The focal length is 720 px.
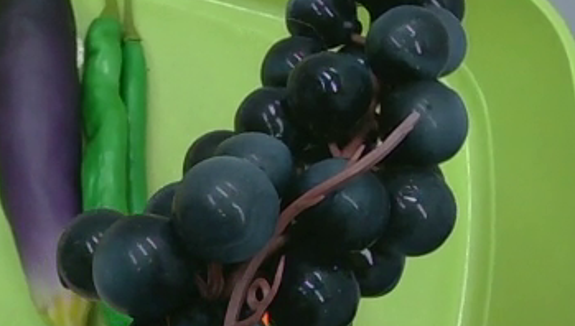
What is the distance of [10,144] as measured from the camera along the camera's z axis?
336 millimetres

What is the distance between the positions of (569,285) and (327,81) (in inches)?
10.44

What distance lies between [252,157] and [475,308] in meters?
0.310

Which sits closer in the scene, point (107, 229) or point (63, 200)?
point (107, 229)

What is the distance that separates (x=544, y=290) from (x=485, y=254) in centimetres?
5.0

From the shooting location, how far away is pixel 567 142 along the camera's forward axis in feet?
1.277

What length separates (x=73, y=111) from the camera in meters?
0.349

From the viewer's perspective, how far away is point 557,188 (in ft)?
1.275

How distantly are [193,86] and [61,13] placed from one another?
8.7 centimetres

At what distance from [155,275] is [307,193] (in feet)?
0.101

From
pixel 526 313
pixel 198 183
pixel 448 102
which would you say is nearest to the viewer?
pixel 198 183

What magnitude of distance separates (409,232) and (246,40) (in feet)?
1.005

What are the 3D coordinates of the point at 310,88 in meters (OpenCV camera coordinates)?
(0.004, -0.015, 0.143)

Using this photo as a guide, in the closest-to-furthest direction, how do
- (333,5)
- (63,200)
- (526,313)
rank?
(333,5), (63,200), (526,313)

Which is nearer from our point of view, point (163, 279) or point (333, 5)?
point (163, 279)

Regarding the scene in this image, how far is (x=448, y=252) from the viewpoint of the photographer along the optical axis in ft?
1.391

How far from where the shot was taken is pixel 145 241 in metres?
0.119

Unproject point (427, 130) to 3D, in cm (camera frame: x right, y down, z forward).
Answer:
(2.6, -0.6, 14.0)

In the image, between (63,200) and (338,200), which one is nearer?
(338,200)

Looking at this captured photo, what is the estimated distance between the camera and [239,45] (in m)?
0.427

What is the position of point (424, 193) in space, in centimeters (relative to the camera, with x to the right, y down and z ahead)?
(2.5, 0.6, 13.9)

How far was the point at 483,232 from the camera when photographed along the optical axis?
427 mm

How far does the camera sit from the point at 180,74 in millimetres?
410
